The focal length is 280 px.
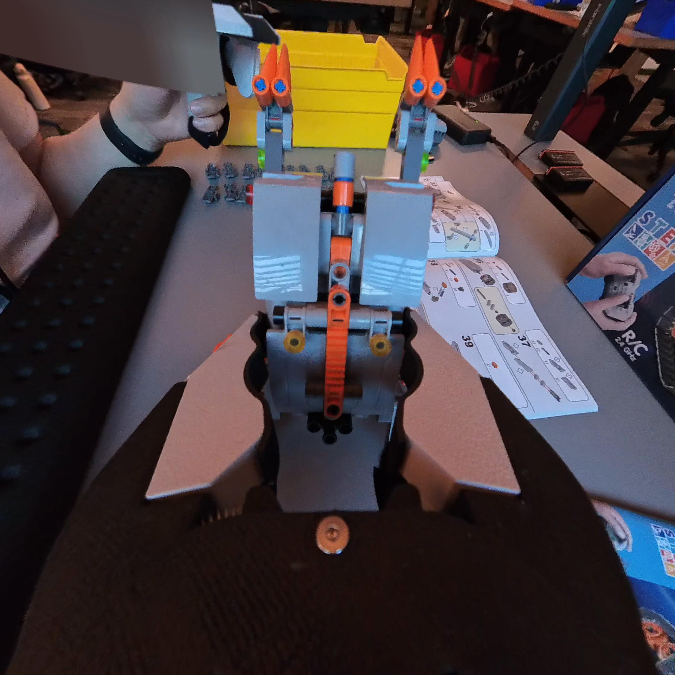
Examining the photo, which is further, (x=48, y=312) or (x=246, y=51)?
(x=246, y=51)

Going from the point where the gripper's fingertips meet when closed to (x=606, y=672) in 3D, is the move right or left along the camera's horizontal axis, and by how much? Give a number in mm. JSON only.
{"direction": "right", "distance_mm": 37}

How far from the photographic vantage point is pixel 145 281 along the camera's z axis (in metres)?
0.258

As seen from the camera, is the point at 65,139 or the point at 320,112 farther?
the point at 320,112

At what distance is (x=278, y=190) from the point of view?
0.324 ft

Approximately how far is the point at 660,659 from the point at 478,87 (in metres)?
3.929

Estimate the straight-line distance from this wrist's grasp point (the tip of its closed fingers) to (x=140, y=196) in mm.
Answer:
312

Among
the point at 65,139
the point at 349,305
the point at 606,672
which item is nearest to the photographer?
the point at 606,672

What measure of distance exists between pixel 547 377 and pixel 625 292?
0.347 ft

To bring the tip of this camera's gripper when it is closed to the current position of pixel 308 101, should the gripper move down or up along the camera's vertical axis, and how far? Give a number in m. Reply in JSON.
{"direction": "up", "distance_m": 0.325}

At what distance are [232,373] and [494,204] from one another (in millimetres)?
439

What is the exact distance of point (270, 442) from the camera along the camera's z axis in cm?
7.5

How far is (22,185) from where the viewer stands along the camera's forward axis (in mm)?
263

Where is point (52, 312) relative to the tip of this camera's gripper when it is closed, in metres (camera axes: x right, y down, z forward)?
(-0.218, -0.006, 0.066)

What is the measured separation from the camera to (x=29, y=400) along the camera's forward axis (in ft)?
0.588

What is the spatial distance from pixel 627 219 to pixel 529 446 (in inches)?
11.61

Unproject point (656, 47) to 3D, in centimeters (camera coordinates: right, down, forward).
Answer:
(148.9, -135.1, 132.2)

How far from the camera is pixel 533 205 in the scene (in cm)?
39.7

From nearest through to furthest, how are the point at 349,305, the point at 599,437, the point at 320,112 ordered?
1. the point at 349,305
2. the point at 599,437
3. the point at 320,112

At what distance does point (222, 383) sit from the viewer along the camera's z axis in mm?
89

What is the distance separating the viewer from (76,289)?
0.234 meters

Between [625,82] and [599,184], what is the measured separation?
281.6 centimetres

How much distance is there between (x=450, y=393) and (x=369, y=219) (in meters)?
0.065

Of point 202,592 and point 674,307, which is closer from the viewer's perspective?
point 202,592

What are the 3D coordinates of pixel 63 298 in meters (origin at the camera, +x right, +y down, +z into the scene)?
(-0.221, -0.032, 0.228)

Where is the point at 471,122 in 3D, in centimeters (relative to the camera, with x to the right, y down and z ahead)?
(24.1, -38.6, 51.0)

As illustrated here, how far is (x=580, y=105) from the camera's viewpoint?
7.012 ft
